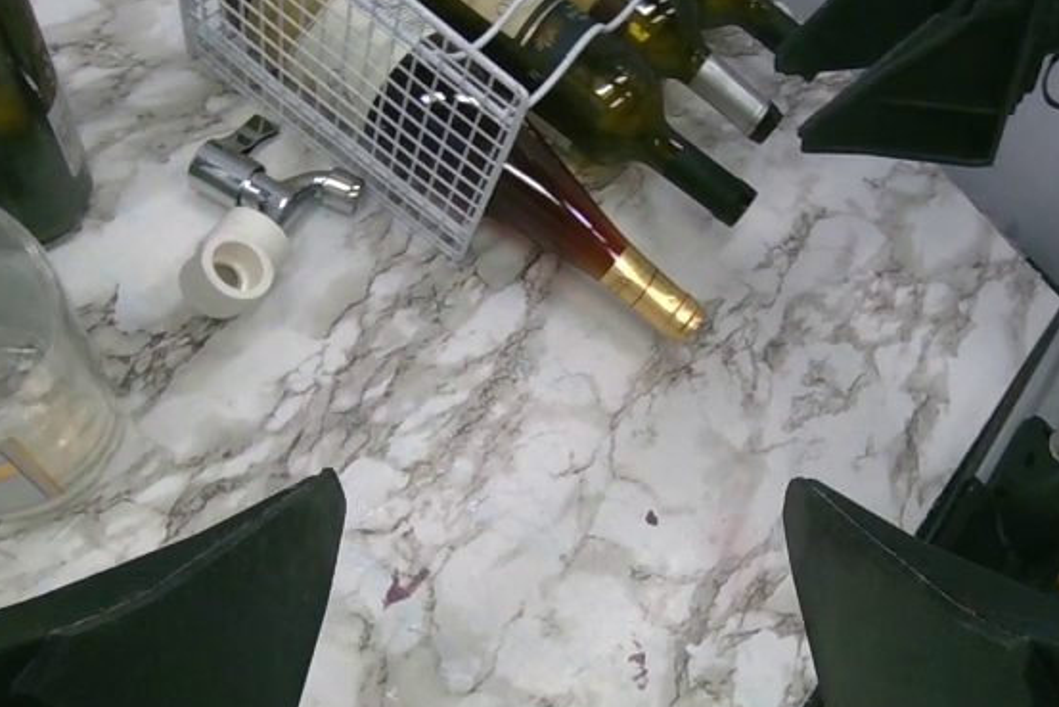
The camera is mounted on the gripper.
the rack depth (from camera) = 39cm
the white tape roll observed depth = 36cm
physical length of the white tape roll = 6cm
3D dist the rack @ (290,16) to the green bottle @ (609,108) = 18cm
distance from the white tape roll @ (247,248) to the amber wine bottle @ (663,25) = 32cm
